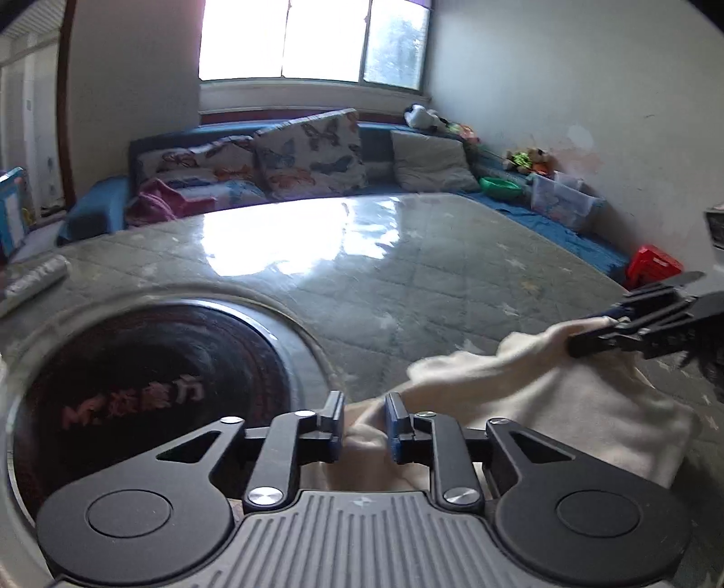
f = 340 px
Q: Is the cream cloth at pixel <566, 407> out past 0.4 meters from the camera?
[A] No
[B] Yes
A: [A] No
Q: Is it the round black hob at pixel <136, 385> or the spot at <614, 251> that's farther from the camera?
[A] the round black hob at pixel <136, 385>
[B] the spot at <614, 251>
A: [B] the spot at <614, 251>
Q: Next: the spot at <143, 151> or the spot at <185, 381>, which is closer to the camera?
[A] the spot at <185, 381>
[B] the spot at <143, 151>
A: [A] the spot at <185, 381>
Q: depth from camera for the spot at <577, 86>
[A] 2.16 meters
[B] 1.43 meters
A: [B] 1.43 meters
